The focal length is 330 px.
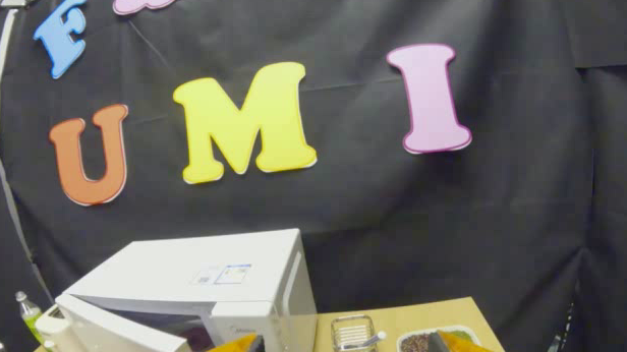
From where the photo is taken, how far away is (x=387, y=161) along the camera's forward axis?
30.35 inches

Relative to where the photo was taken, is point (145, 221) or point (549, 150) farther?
point (145, 221)

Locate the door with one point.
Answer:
(128, 343)

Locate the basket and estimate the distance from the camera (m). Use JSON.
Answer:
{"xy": [348, 351], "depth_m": 0.531}

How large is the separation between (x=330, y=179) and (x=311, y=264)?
0.257m

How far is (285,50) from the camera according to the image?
31.10 inches

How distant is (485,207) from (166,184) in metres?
0.832

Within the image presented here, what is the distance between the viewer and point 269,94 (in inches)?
31.71

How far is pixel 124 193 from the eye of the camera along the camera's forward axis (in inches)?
31.30

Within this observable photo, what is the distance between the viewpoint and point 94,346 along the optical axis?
41.5 centimetres

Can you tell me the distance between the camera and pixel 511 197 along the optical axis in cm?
71.9

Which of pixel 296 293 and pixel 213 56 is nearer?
pixel 296 293

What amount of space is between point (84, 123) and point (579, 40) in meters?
1.386

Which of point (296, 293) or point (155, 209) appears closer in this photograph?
point (296, 293)

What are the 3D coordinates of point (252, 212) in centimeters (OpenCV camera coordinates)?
(-16.0, 10.7, 83.5)

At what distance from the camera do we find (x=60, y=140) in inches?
29.35

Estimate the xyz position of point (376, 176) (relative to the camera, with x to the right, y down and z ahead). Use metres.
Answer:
(0.152, 0.000, 0.778)

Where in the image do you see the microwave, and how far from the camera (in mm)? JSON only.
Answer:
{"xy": [209, 277], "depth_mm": 490}

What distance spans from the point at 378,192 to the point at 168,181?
548mm

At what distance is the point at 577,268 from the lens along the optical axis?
0.697 meters
